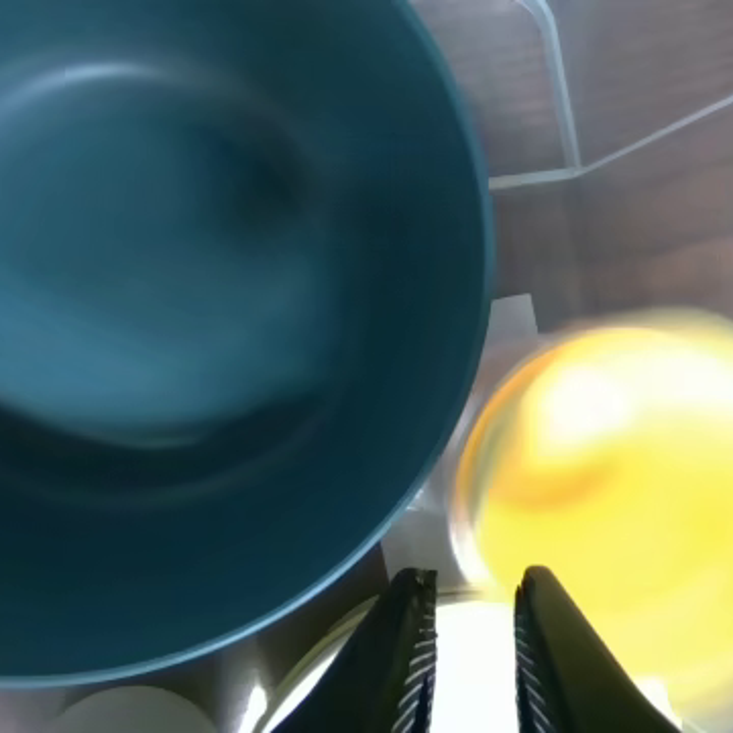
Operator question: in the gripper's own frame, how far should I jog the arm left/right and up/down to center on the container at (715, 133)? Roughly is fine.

Right: 10cm, up: 4cm.

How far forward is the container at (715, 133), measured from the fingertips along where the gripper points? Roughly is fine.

Approx. 20cm.

